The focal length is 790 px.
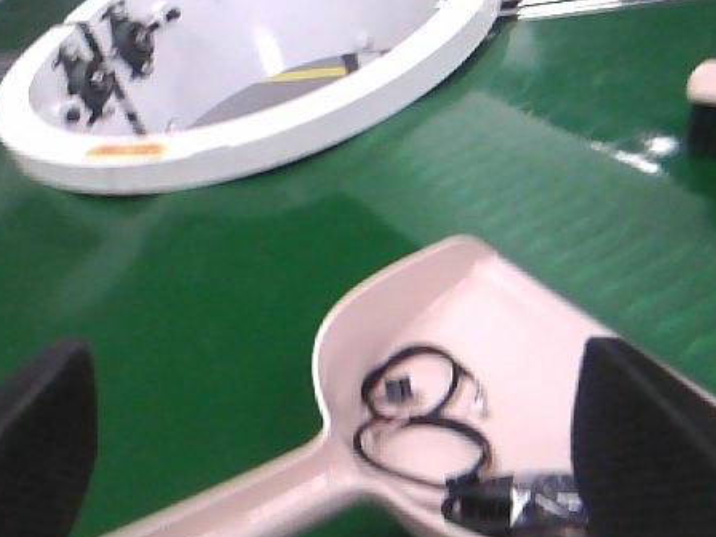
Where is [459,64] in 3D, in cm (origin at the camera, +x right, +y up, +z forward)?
(9.3, 18.6, 70.9)

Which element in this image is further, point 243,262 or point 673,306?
point 243,262

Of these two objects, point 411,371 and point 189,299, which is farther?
point 189,299

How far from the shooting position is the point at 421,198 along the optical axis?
57.8cm

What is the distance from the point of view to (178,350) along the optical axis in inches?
20.67

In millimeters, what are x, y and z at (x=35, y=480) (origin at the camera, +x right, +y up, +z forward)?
(-40, -26, 102)

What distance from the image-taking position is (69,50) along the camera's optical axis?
940 millimetres

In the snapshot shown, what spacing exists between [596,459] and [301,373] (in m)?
0.37

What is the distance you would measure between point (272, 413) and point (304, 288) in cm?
10.2

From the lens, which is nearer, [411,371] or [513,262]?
[411,371]

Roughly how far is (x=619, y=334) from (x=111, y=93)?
0.75m

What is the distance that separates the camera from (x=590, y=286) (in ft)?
1.56

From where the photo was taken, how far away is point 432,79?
0.68 metres

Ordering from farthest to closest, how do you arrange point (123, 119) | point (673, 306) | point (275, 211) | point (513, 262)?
1. point (123, 119)
2. point (275, 211)
3. point (513, 262)
4. point (673, 306)

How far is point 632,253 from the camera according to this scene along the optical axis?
1.598 feet

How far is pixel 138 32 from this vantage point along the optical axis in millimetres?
1041

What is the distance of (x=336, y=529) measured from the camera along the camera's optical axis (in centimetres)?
39.9

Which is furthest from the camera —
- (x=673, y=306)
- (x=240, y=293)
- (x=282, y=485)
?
(x=240, y=293)

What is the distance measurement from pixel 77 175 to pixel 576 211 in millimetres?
428

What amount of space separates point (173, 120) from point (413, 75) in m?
0.57

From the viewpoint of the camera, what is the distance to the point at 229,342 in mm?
518

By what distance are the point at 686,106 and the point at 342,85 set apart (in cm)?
26.9

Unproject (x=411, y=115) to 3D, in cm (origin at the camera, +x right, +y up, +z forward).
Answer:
(4.5, 13.0, 66.4)
